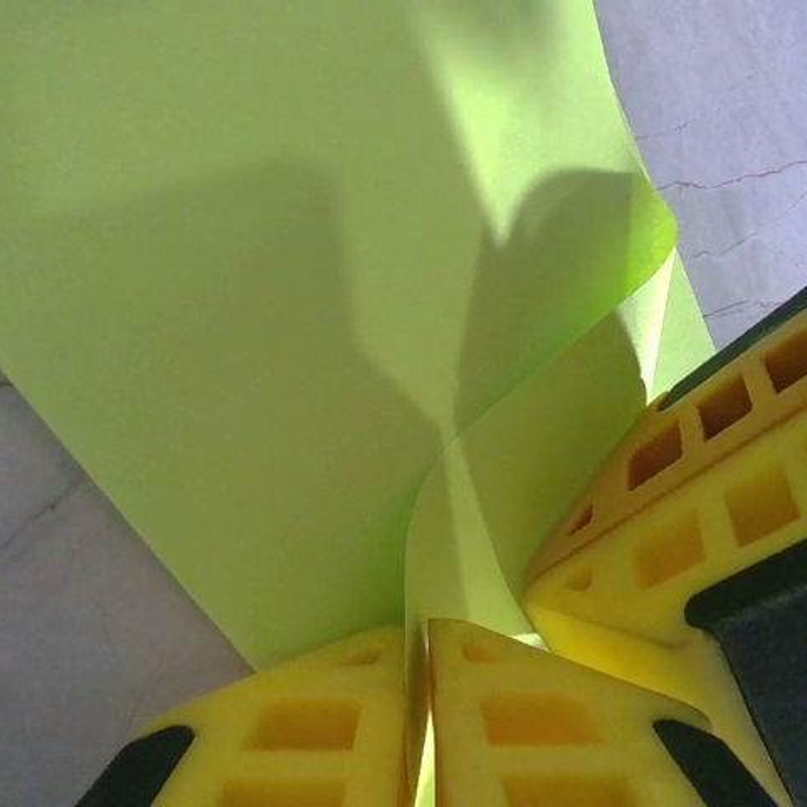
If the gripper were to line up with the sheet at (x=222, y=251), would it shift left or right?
left
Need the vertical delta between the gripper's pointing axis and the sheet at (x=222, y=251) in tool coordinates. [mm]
up by 55
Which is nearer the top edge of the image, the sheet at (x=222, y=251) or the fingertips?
the sheet at (x=222, y=251)
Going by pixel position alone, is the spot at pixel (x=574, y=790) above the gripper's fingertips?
no
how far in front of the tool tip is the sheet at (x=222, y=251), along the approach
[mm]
9
